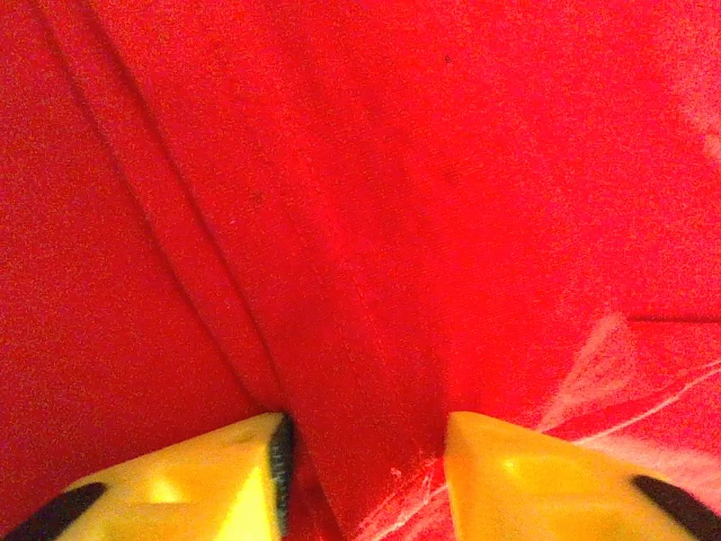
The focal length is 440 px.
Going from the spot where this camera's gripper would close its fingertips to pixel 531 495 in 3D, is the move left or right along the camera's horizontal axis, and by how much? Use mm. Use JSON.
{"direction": "right", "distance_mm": 22}

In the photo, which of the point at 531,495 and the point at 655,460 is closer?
the point at 531,495

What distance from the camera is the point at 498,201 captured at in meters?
0.101

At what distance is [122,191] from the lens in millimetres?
76

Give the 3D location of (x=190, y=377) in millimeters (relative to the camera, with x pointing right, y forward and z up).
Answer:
(-32, 82, -20)

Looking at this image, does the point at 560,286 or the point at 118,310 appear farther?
the point at 560,286

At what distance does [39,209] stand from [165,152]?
22mm

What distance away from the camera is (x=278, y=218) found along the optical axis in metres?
0.083

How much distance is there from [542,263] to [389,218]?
4.1 cm

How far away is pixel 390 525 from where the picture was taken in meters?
0.093

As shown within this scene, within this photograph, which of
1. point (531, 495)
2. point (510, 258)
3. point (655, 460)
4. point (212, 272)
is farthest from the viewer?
point (655, 460)

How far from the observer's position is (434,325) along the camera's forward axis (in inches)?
3.89

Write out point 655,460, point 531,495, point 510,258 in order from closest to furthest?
point 531,495 → point 510,258 → point 655,460

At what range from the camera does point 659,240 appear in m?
0.125

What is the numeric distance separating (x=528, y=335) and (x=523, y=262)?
18 mm

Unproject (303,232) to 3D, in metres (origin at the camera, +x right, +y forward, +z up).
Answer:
(-0.011, 0.085, 0.007)

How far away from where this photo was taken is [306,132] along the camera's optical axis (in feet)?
0.275

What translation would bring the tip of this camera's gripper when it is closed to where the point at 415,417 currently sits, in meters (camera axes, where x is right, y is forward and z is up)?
(0.010, 0.001, 0.003)

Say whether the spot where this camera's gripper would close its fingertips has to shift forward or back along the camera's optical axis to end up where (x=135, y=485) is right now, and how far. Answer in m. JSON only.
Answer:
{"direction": "back", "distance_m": 0.030}

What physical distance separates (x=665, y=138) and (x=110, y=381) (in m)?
0.147

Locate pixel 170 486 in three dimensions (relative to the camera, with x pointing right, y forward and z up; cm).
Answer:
(-3.1, 7.1, -3.5)

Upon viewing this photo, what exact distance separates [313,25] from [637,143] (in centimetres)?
9.1

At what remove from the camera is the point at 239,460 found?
70 mm

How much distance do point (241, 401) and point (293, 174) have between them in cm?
4.5

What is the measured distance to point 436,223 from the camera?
96 millimetres

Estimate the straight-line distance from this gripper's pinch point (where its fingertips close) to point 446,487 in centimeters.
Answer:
2.1

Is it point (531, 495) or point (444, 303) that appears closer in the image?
point (531, 495)
